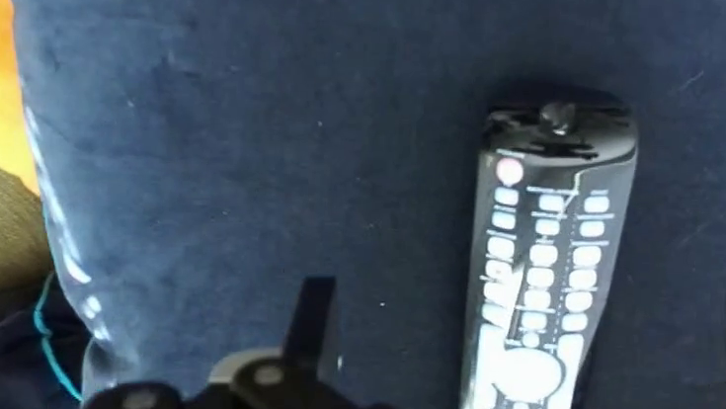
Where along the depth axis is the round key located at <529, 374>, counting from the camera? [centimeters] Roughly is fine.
The depth is 27 cm.

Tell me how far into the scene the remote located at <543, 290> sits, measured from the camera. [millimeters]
About 246 mm from the camera.

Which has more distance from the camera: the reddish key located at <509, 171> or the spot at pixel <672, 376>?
The spot at pixel <672, 376> is the more distant one.

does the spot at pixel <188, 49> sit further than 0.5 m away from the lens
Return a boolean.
False

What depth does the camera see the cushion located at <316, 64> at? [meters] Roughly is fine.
Around 0.25 m.

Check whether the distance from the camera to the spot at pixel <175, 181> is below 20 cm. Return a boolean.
False

